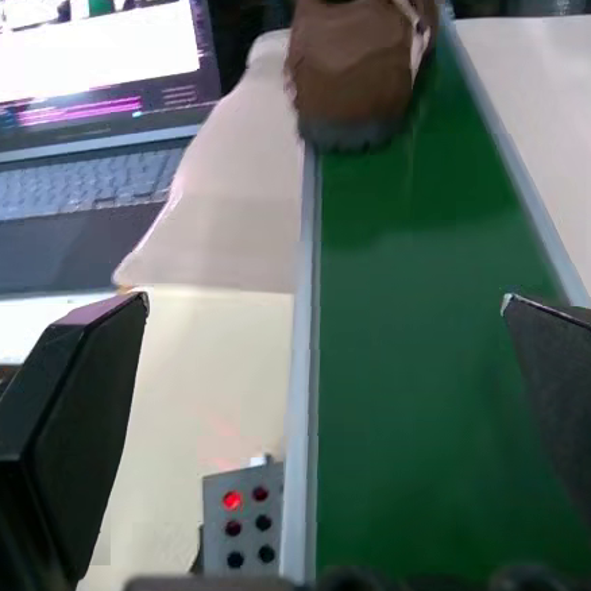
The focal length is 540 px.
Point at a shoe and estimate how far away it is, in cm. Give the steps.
Pixel: (358, 55)
Endpoints: (288, 55), (427, 55)
Size in the image = 427 - 288 = 139 px
Real size ≈ 6.3 cm
Depth = focal length × real size / size in the image = 540 × 6.3 / 139 = 24.5 cm
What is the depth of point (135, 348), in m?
0.098
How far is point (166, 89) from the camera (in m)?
0.556
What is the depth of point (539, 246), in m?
0.176
